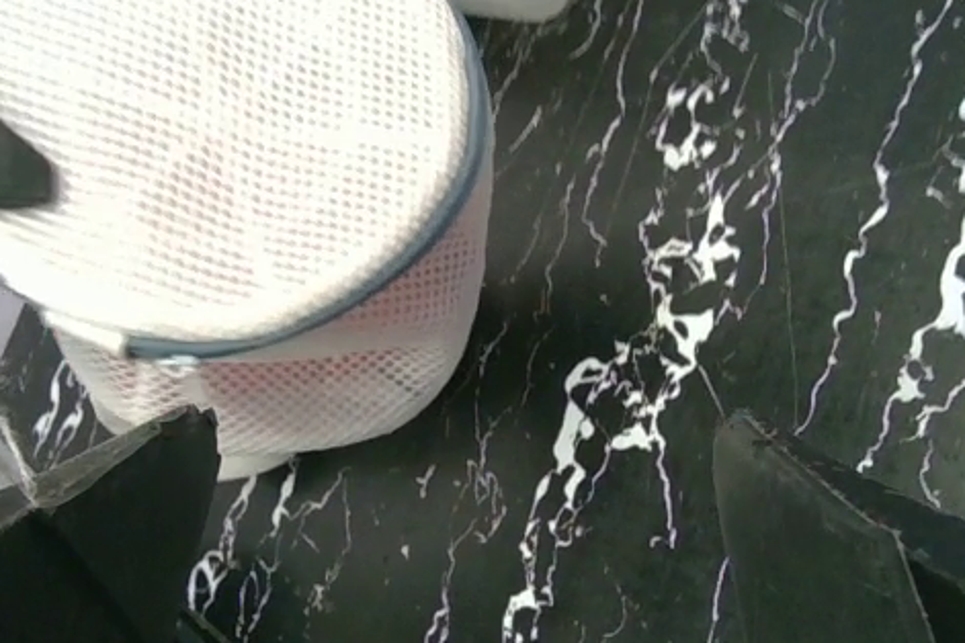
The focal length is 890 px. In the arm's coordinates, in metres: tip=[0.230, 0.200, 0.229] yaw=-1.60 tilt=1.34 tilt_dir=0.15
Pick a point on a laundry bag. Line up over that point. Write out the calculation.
Laundry bag: at (212, 44)
Where the gripper would land: (854, 564)
Error right in the picture ≈ -0.107 m
Error up in the picture ≈ 0.144 m
Picture right, in the arm's axes = (cos(yaw), sin(yaw)) = (cos(-1.60), sin(-1.60)) = (-0.029, -1.000)
Picture up, in the arm's axes = (-sin(yaw), cos(yaw)) = (1.000, -0.029)
Move = error right × picture right + error up × picture up = -0.107 × (-0.029, -1.000) + 0.144 × (1.000, -0.029) = (0.147, 0.103) m
Goal = tip + move = (0.230, 0.200) + (0.147, 0.103) = (0.377, 0.303) m
Distance to move = √(0.147² + 0.103²) = 0.179 m
Lined up before moving (within 0.02 m)? 0.179 ≥ 0.02, so no
